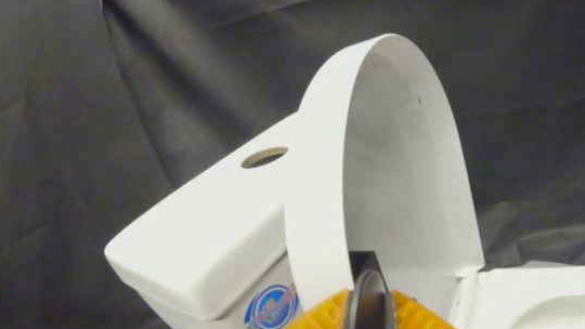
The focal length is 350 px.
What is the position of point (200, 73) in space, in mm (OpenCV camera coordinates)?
(-290, -310, 1007)

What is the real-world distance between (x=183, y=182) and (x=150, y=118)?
0.951 feet

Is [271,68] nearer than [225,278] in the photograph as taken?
No

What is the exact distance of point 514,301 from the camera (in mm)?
390

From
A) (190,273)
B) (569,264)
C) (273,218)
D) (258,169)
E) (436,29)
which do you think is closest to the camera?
(190,273)

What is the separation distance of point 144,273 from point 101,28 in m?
1.08

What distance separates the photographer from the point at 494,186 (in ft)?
3.02

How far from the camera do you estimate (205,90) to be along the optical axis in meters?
1.03

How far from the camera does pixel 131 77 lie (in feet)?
3.47

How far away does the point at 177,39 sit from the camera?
0.97m

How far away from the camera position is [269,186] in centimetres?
28.5

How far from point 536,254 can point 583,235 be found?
18.5cm

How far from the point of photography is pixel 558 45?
61.2 cm

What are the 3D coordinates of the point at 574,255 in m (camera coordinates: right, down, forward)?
(0.913, 0.371, 0.843)

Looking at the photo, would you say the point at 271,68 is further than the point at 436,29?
Yes

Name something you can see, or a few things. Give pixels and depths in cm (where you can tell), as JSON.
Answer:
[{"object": "toilet lid", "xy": [387, 173]}, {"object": "tank", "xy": [203, 238], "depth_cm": 23.1}]

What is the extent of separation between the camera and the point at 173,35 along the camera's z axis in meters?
0.97

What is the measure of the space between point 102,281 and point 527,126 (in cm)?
143.0
